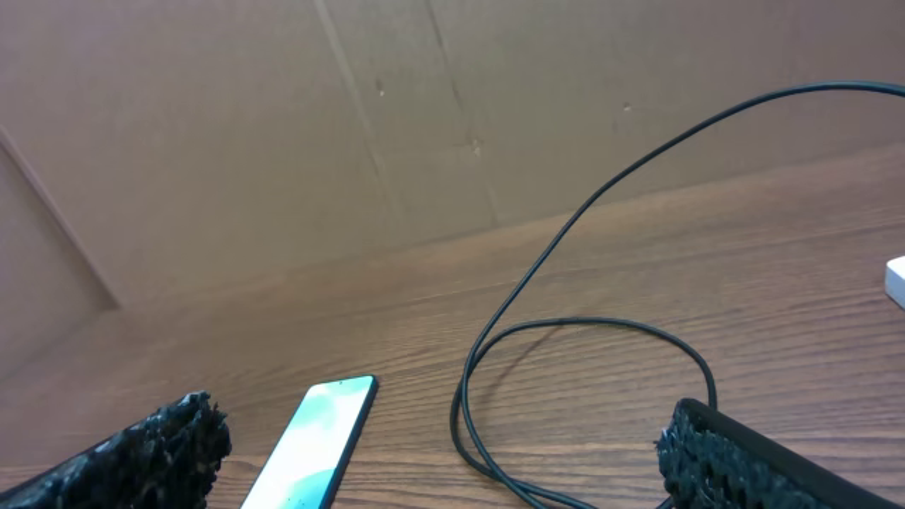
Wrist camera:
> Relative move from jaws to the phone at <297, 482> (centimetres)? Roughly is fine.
Left 11 cm, then down 23 cm, then forward 17 cm
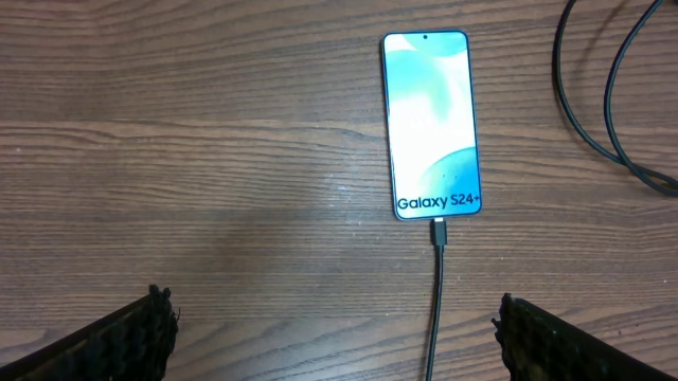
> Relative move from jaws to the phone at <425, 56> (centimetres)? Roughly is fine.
Right 7 cm, then up 5 cm, then forward 24 cm
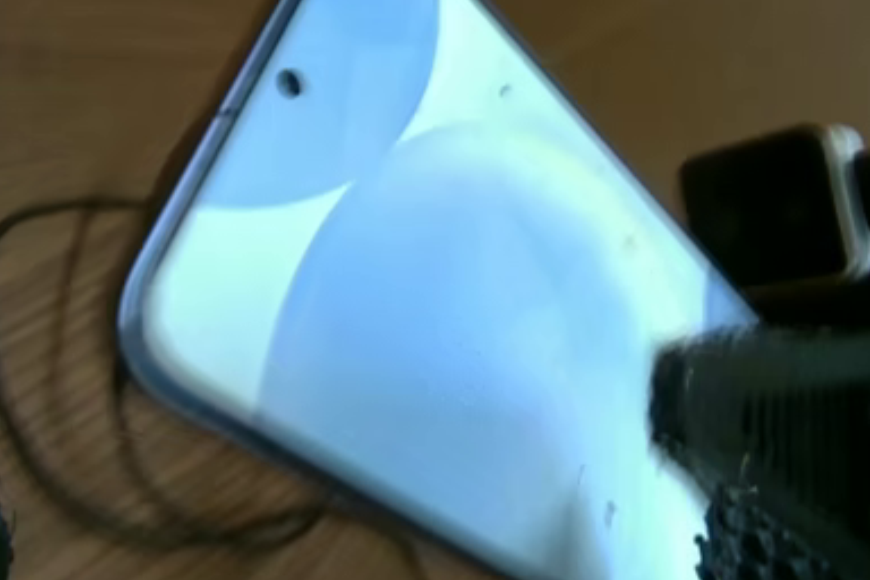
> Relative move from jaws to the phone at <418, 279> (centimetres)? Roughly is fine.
Right 1 cm, then up 3 cm, then forward 1 cm
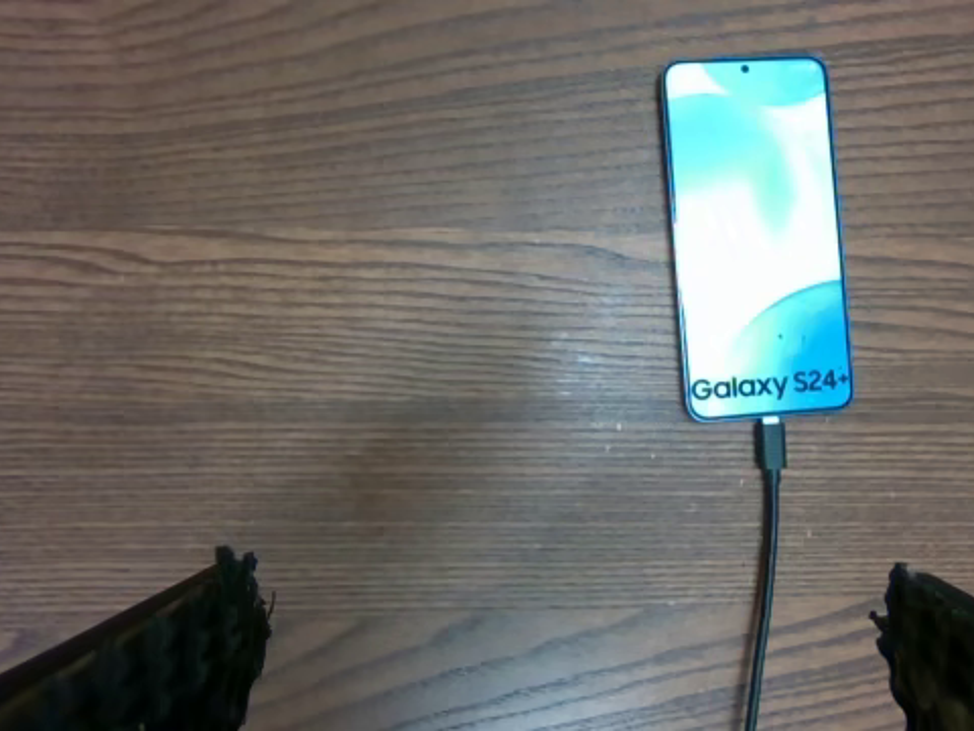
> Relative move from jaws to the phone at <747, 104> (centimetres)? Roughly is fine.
Right 7 cm, then up 5 cm, then forward 24 cm
